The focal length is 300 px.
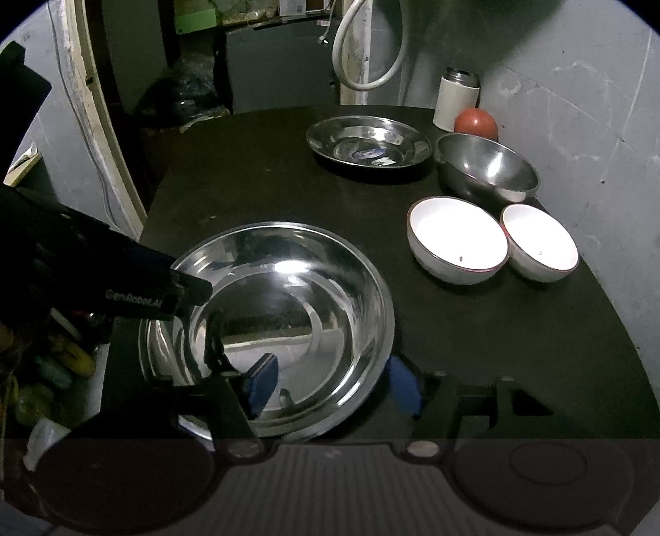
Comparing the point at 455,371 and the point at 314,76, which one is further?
the point at 314,76

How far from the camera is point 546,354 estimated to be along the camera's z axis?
7.91 inches

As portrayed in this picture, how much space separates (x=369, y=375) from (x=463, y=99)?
1.521 ft

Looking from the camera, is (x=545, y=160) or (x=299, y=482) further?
(x=545, y=160)

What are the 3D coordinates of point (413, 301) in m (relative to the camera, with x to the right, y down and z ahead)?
(0.060, 0.016, 0.233)

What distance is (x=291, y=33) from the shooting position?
2.551ft

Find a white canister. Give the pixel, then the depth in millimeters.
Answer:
[456, 101], 408 millimeters

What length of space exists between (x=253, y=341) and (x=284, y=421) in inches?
2.71

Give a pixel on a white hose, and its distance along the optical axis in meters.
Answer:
(366, 86), 0.608 meters

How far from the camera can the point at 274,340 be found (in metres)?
0.204

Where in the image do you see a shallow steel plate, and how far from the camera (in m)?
[366, 142], 0.396 m

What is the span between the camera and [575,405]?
0.170 m

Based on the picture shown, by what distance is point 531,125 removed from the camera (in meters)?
0.316

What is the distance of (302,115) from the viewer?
0.463 m

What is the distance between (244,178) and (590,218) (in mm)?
413

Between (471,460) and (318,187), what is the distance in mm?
313

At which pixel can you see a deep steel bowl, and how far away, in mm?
(487, 171), 324 mm

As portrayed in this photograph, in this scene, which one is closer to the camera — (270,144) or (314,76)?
(270,144)

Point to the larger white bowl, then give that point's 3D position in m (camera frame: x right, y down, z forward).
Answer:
(458, 241), at (0.111, -0.035, 0.260)

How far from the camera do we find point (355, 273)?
21.6 centimetres

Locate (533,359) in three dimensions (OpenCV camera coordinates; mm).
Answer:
(155, 61, 199)

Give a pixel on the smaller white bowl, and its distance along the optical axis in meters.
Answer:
(540, 243), 0.263 meters

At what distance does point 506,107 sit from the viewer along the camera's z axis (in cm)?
35.4
